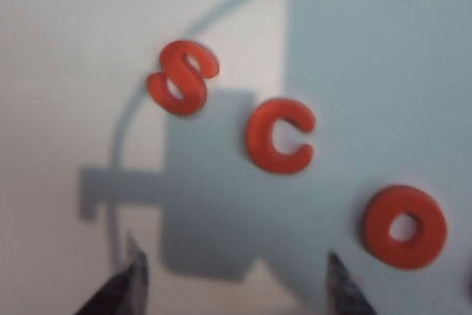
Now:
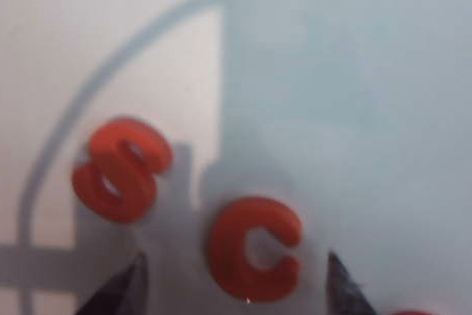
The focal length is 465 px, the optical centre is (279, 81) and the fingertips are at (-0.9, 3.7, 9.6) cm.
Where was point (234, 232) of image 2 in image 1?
[265, 121]
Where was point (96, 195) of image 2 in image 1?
[163, 95]
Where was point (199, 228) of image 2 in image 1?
[238, 122]
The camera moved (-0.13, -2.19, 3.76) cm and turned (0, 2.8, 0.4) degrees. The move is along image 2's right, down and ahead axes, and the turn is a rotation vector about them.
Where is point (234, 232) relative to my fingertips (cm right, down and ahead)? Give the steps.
In image 1: (265, 121)
Lens distortion: small
Without the rotation = (265, 121) rotated by (0, -2.8, -0.4) degrees = (242, 121)
Parallax in y = 121 - 232 = -111 px
Pixels from centre = 121 - 81 = 40 px
Depth = (focal length * move down - pixels from centre * move ahead) / parallax = (465 * (-2.19) - 40 * 3.76) / (-111) = (-1018.35 - 150.4) / (-111) = -1168.75 / (-111) = 10.5 cm
Right of the camera = (x - centre x) * depth / focal length = (234 - 279) * 10.5 / 465 = -1.0 cm
Down from the camera = (y - centre y) * depth / focal length = (232 - 81) * 10.5 / 465 = 3.4 cm
From the fingertips = (right, down, depth) - fingertips = (-1.0, 3.4, 10.5) - (-0.9, 3.7, 9.6) = (-0.1, -0.3, 0.9) cm
Between the fingers? maybe
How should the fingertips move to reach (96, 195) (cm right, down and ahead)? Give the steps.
In image 1: (163, 95)
Lens distortion: small
Without the rotation = (163, 95) rotated by (0, -2.8, -0.4) degrees = (139, 96)
Parallax in y = 96 - 195 = -99 px
Pixels from centre = 96 - 81 = 15 px
Depth = (focal length * move down - pixels from centre * move ahead) / parallax = (465 * (-2.19) - 15 * 3.76) / (-99) = (-1018.35 - 56.4) / (-99) = -1074.75 / (-99) = 10.9 cm
Right of the camera = (x - centre x) * depth / focal length = (96 - 279) * 10.9 / 465 = -4.3 cm
Down from the camera = (y - centre y) * depth / focal length = (195 - 81) * 10.9 / 465 = 2.7 cm
From the fingertips = (right, down, depth) - fingertips = (-4.3, 2.7, 10.9) - (-0.9, 3.7, 9.6) = (-3.4, -1.0, 1.3) cm
Between the fingers? no
